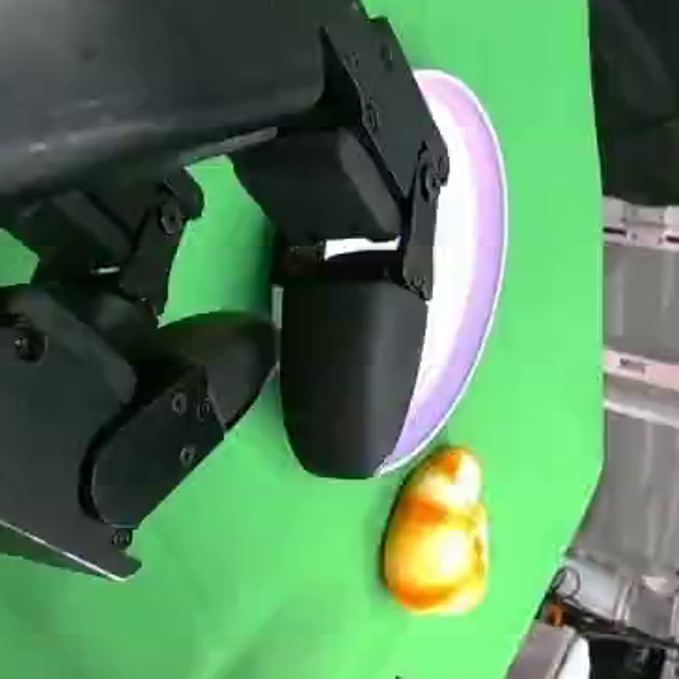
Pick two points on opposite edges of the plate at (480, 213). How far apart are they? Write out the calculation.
Real size ≈ 18.5 cm
Opposite edges: (440, 430), (466, 88)
Size in the image = √((466 - 440)² + (430 - 88)²) = 343 px
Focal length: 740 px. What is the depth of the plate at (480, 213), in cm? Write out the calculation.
Distance = focal length × real size / size in the image = 740 × 18.5 / 343 = 39.9 cm
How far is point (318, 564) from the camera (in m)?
0.40
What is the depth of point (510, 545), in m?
0.66
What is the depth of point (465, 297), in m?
0.44
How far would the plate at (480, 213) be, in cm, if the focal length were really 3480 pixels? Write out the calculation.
Distance = focal length × real size / size in the image = 3480 × 18.5 / 343 = 187.7 cm
